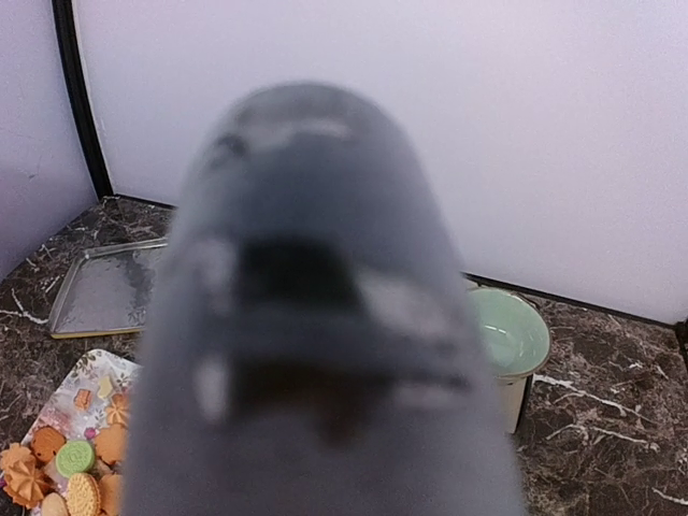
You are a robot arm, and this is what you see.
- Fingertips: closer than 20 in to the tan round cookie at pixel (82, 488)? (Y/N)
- Y.
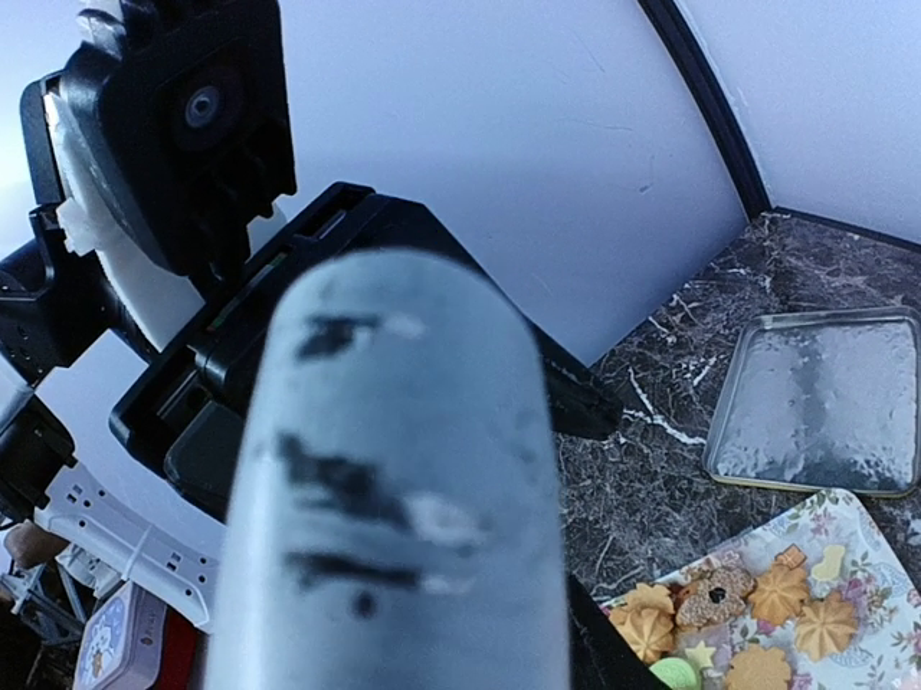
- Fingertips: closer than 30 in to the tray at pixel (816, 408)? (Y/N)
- Y.
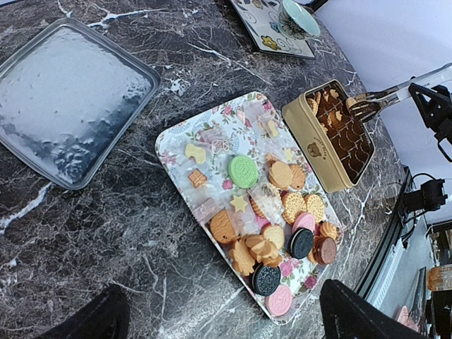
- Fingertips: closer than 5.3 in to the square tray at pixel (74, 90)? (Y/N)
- N.
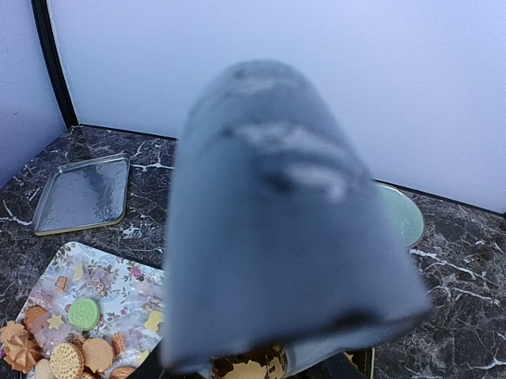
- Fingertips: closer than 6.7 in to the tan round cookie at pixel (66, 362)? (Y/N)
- N.
